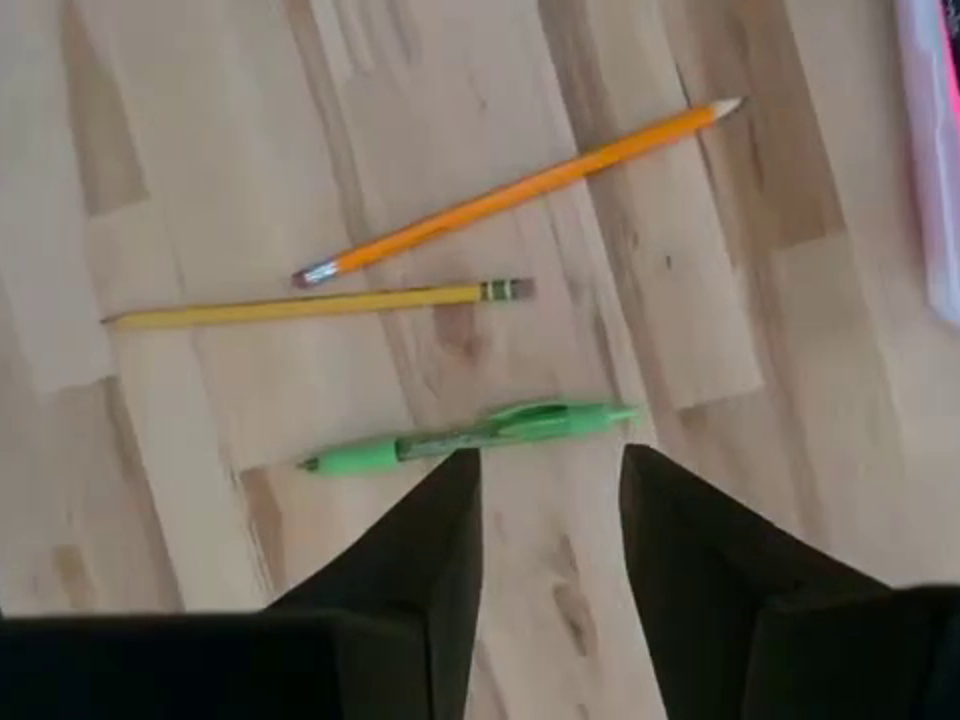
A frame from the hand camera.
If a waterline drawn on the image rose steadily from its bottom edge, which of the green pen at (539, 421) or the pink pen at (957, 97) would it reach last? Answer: The pink pen
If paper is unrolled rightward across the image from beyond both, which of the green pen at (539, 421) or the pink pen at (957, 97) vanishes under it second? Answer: The pink pen
